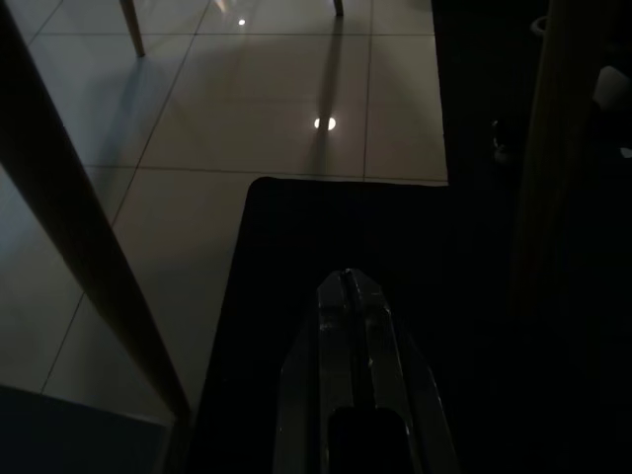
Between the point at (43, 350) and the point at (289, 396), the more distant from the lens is the point at (43, 350).
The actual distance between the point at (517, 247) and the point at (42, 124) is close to 60.2cm.
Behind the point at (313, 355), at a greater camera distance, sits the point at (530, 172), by 42.2cm.
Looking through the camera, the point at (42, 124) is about 27.0cm away.
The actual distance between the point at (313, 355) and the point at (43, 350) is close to 93.5cm.
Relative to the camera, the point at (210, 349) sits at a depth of 77.2cm.
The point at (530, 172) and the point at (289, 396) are 51.7cm apart.
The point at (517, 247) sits 61.1cm from the camera.
